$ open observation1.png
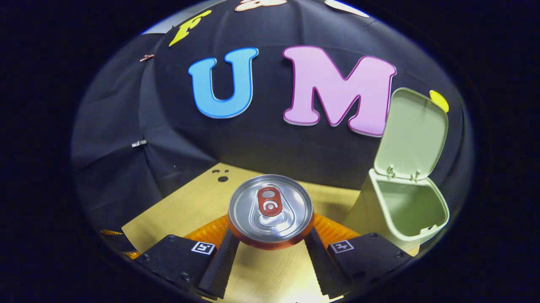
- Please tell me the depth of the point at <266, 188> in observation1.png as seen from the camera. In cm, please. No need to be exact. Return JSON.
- {"result_cm": 9}
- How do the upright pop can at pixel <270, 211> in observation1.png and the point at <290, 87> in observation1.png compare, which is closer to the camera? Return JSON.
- {"result": "upright pop can at pixel <270, 211> in observation1.png"}
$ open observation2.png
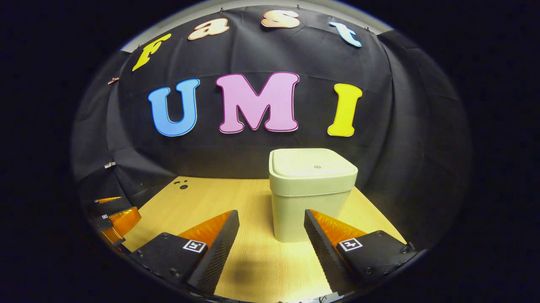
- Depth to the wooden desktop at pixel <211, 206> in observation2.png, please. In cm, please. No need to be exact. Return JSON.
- {"result_cm": 53}
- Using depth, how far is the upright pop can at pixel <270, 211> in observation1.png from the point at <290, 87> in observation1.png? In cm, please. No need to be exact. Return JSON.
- {"result_cm": 38}
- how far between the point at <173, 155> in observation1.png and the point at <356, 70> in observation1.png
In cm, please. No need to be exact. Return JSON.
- {"result_cm": 94}
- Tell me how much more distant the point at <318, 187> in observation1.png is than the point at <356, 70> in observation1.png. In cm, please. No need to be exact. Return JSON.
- {"result_cm": 33}
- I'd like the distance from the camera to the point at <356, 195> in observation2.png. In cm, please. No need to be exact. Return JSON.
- {"result_cm": 53}
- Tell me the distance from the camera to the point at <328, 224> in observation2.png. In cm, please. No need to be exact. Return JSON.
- {"result_cm": 10}
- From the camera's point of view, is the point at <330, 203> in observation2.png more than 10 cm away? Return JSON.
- {"result": true}
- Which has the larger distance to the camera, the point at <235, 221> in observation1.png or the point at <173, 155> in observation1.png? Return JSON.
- {"result": "point at <173, 155> in observation1.png"}
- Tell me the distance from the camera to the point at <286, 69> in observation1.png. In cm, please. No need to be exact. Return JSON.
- {"result_cm": 32}
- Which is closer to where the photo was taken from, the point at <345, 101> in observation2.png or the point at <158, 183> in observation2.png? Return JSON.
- {"result": "point at <345, 101> in observation2.png"}
